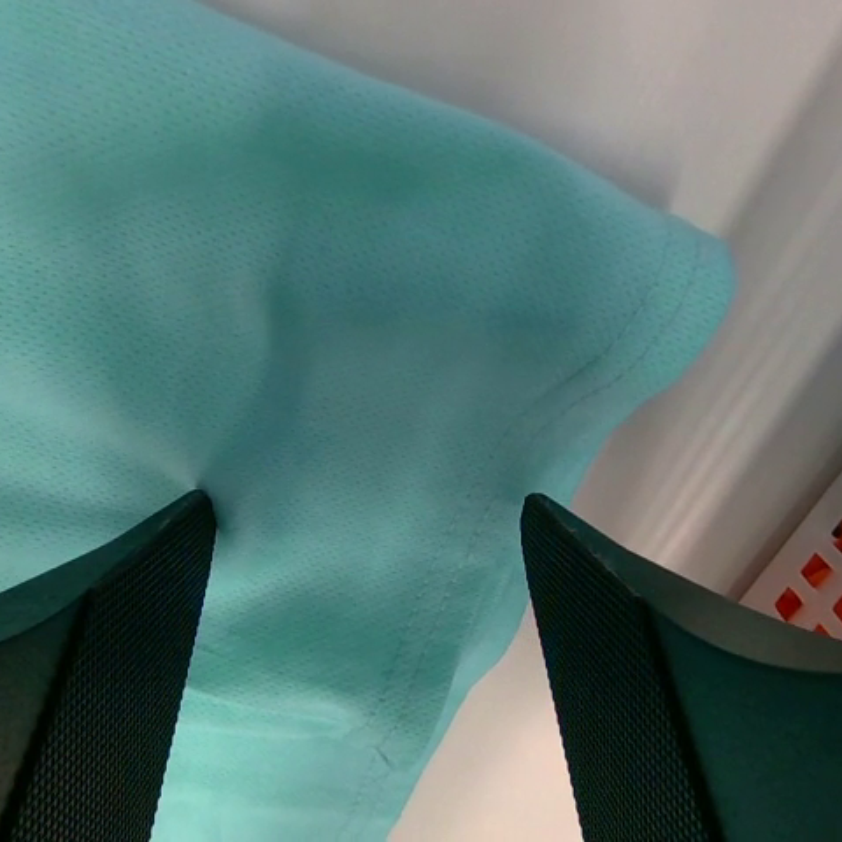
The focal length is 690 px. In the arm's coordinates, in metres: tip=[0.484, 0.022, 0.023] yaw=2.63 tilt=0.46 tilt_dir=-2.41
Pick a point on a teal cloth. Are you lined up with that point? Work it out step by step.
Teal cloth: at (141, 255)
Spot straight below the gripper: (362, 500)
Offset right in the picture: about -0.040 m
Offset up in the picture: about 0.053 m
Picture right, in the arm's axes = (cos(yaw), sin(yaw)) = (cos(2.63), sin(2.63)) = (-0.872, 0.490)
Picture up, in the arm's axes = (-sin(yaw), cos(yaw)) = (-0.490, -0.872)
Move = offset right * picture right + offset up * picture up = -0.040 * (-0.872, 0.490) + 0.053 * (-0.490, -0.872) = (0.009, -0.066) m
Target = tip + move = (0.484, 0.022) + (0.009, -0.066) = (0.493, -0.044) m
Distance to move = sqrt(0.009^2 + (-0.066)^2) = 0.067 m
Lined up (within 0.02 m)? 0.067 >= 0.02, so no
